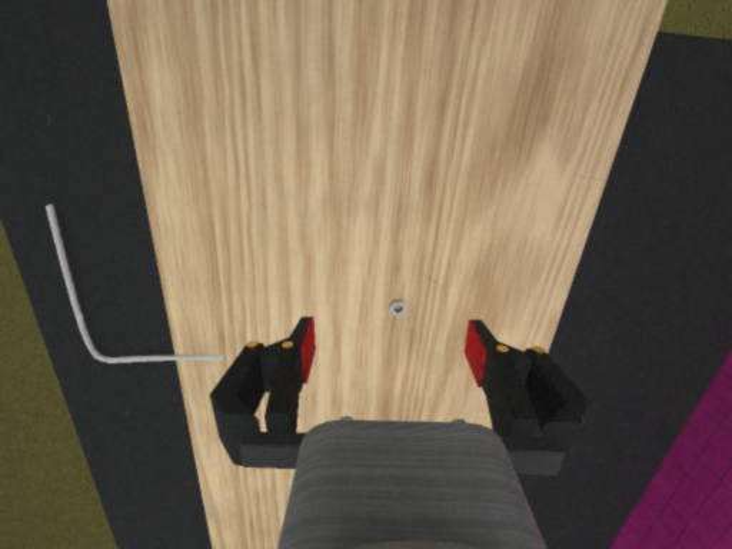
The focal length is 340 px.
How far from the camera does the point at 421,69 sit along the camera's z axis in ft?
0.753

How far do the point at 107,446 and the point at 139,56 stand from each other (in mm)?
369

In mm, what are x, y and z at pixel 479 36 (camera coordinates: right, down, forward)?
(75, -156, 223)

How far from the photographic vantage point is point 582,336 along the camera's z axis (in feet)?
1.068

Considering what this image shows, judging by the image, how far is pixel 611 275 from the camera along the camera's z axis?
0.985 ft

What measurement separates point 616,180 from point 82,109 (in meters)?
0.392

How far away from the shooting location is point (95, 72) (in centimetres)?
22.2

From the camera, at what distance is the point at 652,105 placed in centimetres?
24.6

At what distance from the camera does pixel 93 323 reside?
0.296 metres

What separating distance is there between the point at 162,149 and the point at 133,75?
0.047 metres

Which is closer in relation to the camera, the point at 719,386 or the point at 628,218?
the point at 628,218

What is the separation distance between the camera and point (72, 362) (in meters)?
0.311

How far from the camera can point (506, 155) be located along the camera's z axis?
25.4 cm

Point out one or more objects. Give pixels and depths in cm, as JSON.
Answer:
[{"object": "nut", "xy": [398, 310], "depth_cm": 30.0}]

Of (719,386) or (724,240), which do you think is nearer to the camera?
(724,240)

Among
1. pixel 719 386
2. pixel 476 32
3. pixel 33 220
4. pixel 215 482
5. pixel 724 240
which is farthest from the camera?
pixel 719 386

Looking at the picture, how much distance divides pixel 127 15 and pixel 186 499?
46.2 cm

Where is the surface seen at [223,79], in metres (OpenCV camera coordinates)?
(-0.095, -0.130, 0.227)
